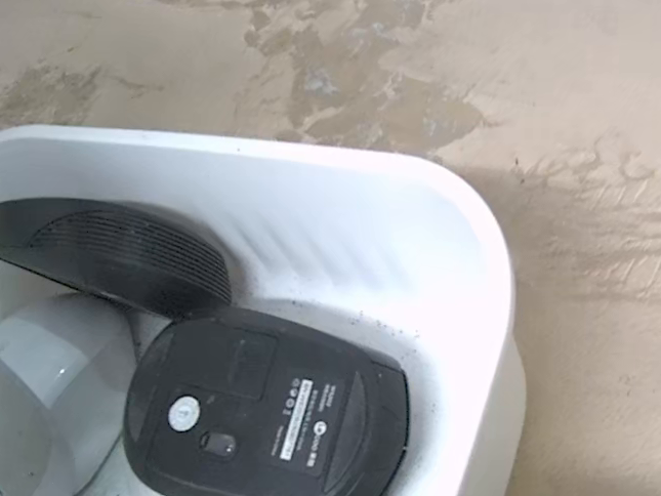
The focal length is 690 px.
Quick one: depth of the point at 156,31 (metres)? 0.445m.
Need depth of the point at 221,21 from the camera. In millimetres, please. 422mm.
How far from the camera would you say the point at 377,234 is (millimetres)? 229mm.
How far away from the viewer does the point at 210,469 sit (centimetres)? 21.9cm.
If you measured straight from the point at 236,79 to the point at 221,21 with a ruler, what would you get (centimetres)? 5.2cm.
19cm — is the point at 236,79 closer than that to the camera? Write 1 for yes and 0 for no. 0
